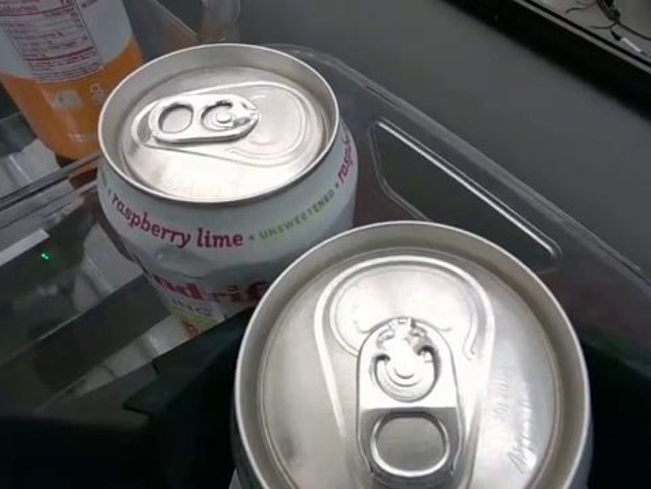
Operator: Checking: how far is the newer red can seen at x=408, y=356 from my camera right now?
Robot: about 3.1 inches
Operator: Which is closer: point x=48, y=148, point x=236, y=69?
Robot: point x=236, y=69
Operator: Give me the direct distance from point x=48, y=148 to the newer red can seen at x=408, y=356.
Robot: about 10.0 inches
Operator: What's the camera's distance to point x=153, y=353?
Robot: about 8.0 inches
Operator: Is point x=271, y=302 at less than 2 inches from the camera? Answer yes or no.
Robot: no
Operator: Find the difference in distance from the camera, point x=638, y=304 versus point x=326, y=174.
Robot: about 4.9 inches
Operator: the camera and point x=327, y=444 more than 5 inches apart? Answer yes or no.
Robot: no
